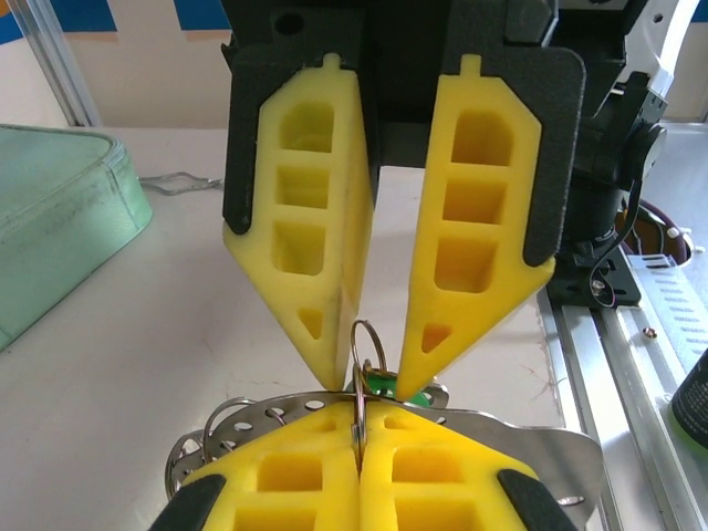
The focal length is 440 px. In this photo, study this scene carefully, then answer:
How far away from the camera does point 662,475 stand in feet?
0.81

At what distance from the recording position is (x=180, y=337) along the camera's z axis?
34.7cm

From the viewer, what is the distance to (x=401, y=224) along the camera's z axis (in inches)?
17.84

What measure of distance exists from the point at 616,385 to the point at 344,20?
30.5 centimetres

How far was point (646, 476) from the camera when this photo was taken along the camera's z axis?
0.25 m

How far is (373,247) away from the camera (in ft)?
1.39

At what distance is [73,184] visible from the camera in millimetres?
380

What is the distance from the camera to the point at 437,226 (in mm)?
82

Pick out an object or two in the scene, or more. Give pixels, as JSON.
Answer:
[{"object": "keyring", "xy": [260, 415]}, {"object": "small ring", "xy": [356, 366]}, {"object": "green tag", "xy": [382, 384]}]

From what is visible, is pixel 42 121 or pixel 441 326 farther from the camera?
pixel 42 121

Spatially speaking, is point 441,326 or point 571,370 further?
point 571,370

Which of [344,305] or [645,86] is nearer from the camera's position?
[344,305]

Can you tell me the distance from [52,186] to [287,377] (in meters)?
0.27

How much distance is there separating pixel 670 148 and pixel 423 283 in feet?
2.09

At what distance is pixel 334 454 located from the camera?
0.231 ft

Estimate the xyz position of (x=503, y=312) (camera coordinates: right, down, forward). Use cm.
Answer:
(2.8, 0.9, 8.1)

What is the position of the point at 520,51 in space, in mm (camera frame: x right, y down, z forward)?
(31, -40, 80)

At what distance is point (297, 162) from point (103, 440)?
0.28 meters
